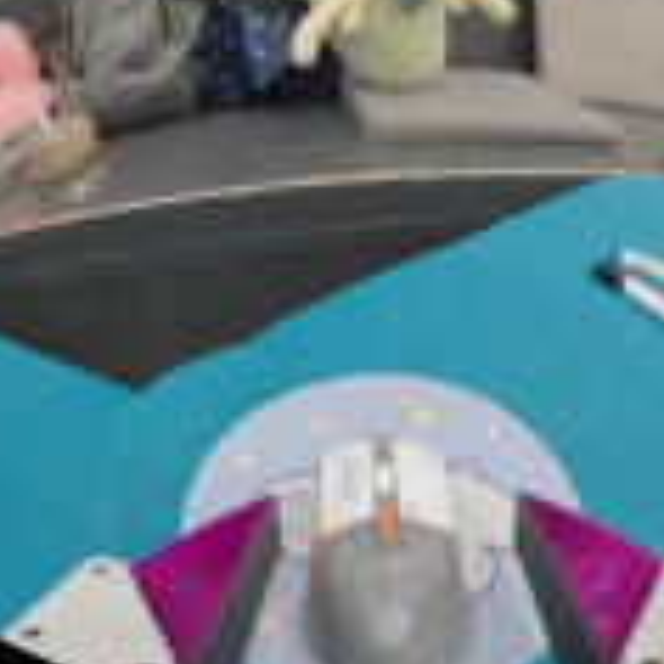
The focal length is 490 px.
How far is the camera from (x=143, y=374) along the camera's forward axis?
0.69 metres

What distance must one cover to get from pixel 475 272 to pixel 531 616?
0.954ft

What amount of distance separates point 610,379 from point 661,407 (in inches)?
1.62

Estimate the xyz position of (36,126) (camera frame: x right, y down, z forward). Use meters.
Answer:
(-0.622, -0.405, 0.803)

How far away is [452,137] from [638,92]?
72.4cm

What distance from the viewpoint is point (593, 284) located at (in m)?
0.38

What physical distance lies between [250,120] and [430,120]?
0.34m

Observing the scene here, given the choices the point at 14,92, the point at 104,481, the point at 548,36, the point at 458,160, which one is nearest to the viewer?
the point at 104,481

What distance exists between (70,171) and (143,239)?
0.859ft

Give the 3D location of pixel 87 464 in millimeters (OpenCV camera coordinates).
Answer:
(-151, 80, 265)

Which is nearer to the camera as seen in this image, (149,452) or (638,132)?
(149,452)

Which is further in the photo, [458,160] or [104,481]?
[458,160]

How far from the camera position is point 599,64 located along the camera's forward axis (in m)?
0.93

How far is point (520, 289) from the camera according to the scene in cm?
38.1

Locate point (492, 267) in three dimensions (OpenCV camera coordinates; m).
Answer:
(0.138, -0.056, 0.409)

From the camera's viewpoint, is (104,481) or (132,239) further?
(132,239)

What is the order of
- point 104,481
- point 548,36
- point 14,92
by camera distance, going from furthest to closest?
point 548,36
point 14,92
point 104,481

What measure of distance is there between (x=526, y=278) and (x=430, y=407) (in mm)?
179

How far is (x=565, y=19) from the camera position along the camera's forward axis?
87.8 centimetres

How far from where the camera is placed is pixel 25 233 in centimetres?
55.1

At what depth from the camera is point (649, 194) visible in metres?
0.55

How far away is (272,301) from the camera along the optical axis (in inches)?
25.93

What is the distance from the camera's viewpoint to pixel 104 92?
0.75 metres
